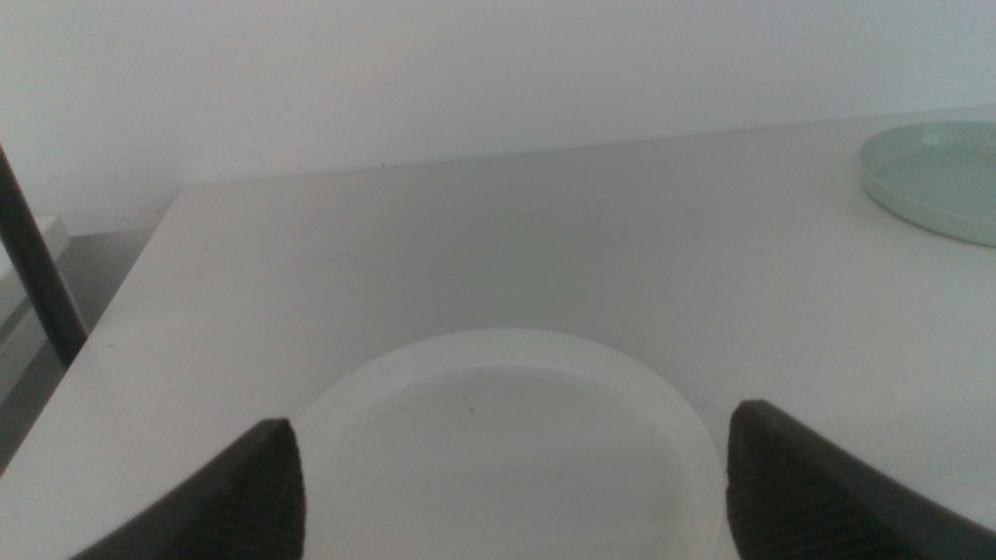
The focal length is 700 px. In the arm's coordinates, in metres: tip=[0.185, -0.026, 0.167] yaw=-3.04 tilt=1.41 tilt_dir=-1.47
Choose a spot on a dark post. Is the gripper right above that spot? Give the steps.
Dark post: pixel (38, 266)
Where the gripper would land: below the picture
Gap right in the picture ~ -0.266 m
Gap up in the picture ~ 0.264 m
Picture right, in the arm's axes = (cos(yaw), sin(yaw)) = (cos(-3.04), sin(-3.04)) = (-0.995, -0.101)
Picture up, in the arm's axes = (-sin(yaw), cos(yaw)) = (0.101, -0.995)
Move = gap right * picture right + gap up * picture up = -0.266 * (-0.995, -0.101) + 0.264 * (0.101, -0.995) = (0.291, -0.236) m
Target = tip + move = (0.185, -0.026) + (0.291, -0.236) = (0.476, -0.262) m
Length of the move = sqrt(0.291**2 + (-0.236)**2) = 0.375 m
Lined up (within 0.02 m)? 0.375 >= 0.02, so no
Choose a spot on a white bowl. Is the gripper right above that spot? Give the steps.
White bowl: pixel (498, 444)
Where the gripper would land: below the picture
Gap right in the picture ~ -0.006 m
Gap up in the picture ~ 0.152 m
Picture right, in the arm's axes = (cos(yaw), sin(yaw)) = (cos(-3.04), sin(-3.04)) = (-0.995, -0.101)
Picture up, in the arm's axes = (-sin(yaw), cos(yaw)) = (0.101, -0.995)
Move = gap right * picture right + gap up * picture up = -0.006 * (-0.995, -0.101) + 0.152 * (0.101, -0.995) = (0.021, -0.151) m
Target = tip + move = (0.185, -0.026) + (0.021, -0.151) = (0.206, -0.177) m
Length of the move = sqrt(0.021**2 + (-0.151)**2) = 0.152 m
Lined up (within 0.02 m)? 0.152 >= 0.02, so no
